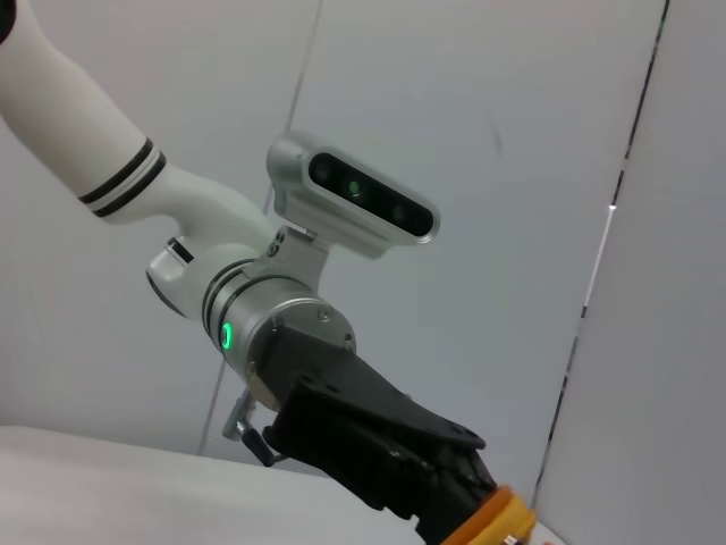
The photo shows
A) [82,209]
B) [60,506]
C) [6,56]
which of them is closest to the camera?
[6,56]

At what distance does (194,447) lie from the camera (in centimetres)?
77.6

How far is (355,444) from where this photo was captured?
10.59 inches

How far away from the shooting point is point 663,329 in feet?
2.529

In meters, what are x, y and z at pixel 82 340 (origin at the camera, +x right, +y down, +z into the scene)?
(-0.306, 0.070, 0.736)

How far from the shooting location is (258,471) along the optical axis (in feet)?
2.468

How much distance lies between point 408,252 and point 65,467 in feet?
1.400

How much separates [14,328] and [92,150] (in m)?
0.398

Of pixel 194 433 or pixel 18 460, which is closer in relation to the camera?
pixel 18 460

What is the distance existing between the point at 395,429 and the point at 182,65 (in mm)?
578

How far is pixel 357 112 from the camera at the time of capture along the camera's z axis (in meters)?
0.788

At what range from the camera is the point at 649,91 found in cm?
88.5

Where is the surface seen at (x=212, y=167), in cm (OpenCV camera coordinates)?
(-17.3, -11.7, 75.2)

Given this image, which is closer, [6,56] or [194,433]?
[6,56]

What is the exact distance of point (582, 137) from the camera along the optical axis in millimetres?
865

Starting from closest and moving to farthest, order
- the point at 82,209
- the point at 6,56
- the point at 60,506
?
the point at 6,56 → the point at 60,506 → the point at 82,209

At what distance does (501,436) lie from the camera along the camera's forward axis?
87.7cm

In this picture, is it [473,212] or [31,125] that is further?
[473,212]

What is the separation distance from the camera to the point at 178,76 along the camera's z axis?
73.3cm

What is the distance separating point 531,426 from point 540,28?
0.494 m

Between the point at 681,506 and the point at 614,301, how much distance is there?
0.835 ft

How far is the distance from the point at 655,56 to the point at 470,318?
1.350 feet

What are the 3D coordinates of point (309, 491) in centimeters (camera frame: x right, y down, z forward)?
(-6.5, 23.0, 73.0)
